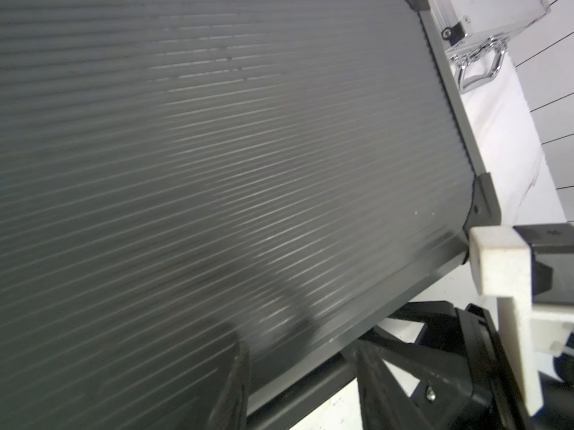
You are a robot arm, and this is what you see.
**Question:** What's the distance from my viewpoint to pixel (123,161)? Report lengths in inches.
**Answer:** 3.9 inches

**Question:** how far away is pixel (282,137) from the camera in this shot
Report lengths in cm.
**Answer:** 12.5 centimetres

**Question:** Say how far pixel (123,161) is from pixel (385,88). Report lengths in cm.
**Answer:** 15.3 centimetres

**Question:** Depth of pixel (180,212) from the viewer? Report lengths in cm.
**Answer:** 10.4 centimetres

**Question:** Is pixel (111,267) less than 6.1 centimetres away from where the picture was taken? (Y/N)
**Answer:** N

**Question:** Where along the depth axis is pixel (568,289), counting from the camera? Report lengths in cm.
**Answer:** 10.4 centimetres

